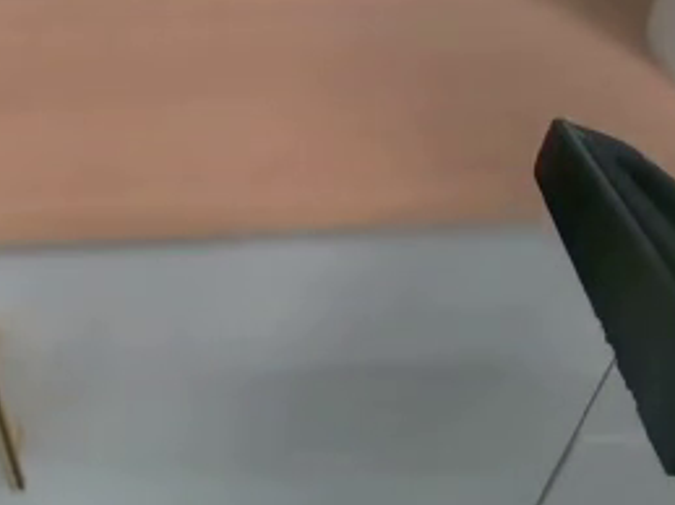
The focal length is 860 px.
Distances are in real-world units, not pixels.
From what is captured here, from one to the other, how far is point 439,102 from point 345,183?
0.274 ft

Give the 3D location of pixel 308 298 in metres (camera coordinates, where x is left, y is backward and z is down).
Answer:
(0.015, -0.414, 0.022)

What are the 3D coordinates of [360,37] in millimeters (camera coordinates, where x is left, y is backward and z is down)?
(-12, -485, -122)

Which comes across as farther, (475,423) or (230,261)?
(475,423)

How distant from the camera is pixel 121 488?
1.774ft

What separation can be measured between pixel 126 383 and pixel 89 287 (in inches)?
3.53

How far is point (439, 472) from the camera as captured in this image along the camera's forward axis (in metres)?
0.597

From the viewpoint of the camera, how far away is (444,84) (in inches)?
18.07

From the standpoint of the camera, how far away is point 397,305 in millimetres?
434

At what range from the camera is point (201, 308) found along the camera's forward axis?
0.404 meters

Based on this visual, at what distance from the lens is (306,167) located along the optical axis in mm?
400

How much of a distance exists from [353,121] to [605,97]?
13.4 centimetres

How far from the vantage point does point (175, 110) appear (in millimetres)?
420

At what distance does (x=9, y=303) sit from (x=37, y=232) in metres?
0.047

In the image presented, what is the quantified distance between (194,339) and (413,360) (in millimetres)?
124

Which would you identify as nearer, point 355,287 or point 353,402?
point 355,287

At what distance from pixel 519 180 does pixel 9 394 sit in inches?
11.05

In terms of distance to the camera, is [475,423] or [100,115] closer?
[100,115]

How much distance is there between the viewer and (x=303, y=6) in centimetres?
50.2

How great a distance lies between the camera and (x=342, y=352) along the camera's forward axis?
45.8cm

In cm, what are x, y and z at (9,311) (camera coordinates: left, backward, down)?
(15.4, -37.9, 2.9)
